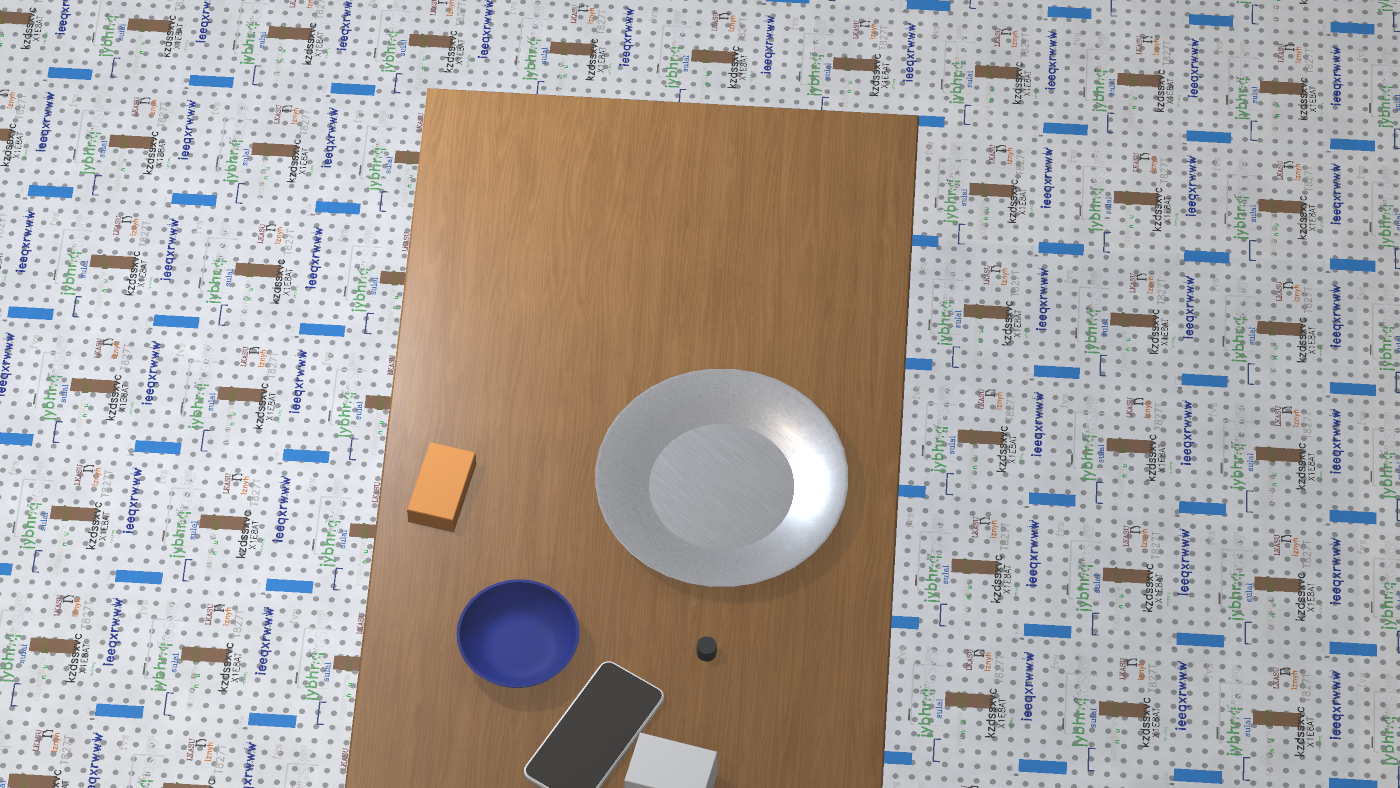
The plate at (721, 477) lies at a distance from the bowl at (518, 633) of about 27 cm.
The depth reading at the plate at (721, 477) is 491 cm.
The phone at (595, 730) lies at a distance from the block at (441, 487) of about 31 cm.
